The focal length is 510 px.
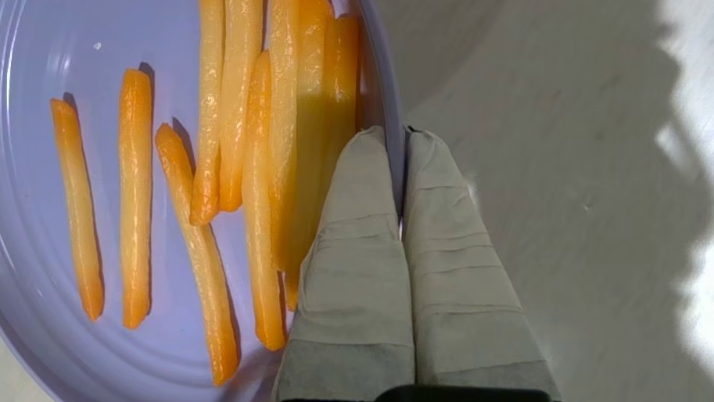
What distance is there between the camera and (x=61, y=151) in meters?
0.188

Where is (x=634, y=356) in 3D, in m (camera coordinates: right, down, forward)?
(0.126, 0.070, 0.233)

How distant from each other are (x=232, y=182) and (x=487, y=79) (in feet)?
0.433

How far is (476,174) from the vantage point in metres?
0.238

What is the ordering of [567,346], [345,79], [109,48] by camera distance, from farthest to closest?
[567,346] > [109,48] > [345,79]

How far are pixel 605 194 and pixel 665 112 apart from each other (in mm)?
42

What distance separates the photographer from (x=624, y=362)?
0.236 meters

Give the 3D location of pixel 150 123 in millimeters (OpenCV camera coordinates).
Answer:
(-73, -27, 176)

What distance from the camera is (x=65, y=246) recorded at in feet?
0.658

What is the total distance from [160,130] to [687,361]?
243mm

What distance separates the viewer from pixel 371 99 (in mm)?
128

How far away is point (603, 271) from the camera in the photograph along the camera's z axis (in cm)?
23.4

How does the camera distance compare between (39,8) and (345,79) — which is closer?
(345,79)

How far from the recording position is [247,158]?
14.2 centimetres

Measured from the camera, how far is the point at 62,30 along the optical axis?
184 mm

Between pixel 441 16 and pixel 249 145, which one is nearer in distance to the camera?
pixel 249 145

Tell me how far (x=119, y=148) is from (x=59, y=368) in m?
0.088

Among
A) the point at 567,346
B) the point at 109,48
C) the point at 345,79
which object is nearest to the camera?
the point at 345,79

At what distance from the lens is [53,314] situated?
0.199m

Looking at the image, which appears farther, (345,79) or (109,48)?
(109,48)

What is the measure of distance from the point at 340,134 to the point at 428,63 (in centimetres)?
11.7

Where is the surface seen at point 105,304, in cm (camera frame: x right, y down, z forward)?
(-9.9, 4.0, 19.7)

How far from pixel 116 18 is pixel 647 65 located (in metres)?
0.210
